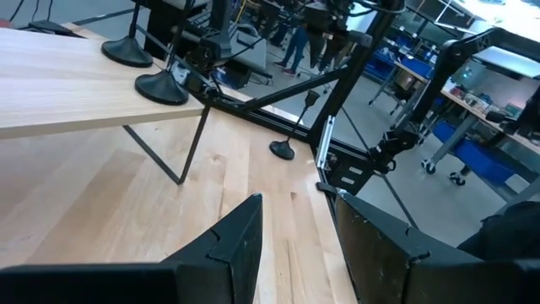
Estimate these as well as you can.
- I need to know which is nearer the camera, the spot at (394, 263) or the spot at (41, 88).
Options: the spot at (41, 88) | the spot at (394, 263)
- the spot at (394, 263)
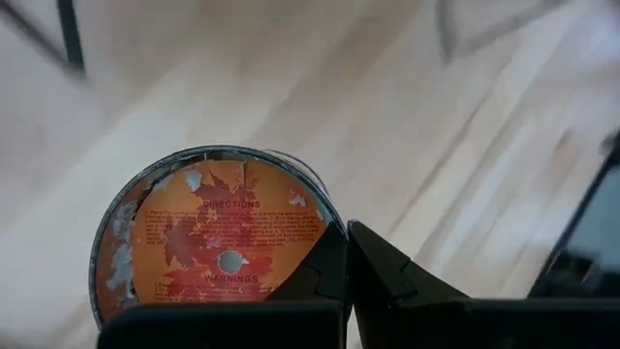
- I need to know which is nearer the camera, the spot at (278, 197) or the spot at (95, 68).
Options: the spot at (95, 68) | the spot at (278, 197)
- the spot at (278, 197)
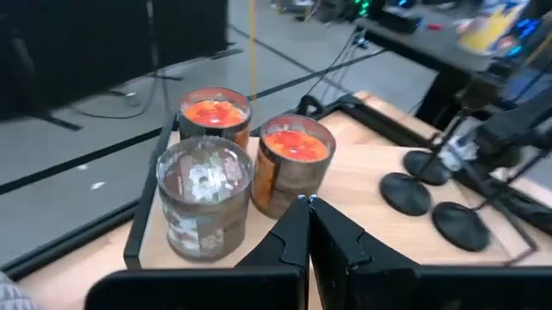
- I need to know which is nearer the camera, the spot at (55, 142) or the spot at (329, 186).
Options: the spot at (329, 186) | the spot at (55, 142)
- the spot at (329, 186)
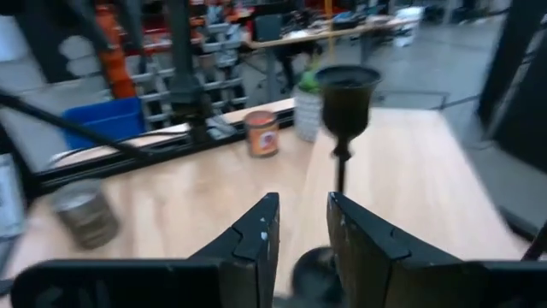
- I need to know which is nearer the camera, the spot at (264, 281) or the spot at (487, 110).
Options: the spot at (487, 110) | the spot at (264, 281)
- the spot at (264, 281)
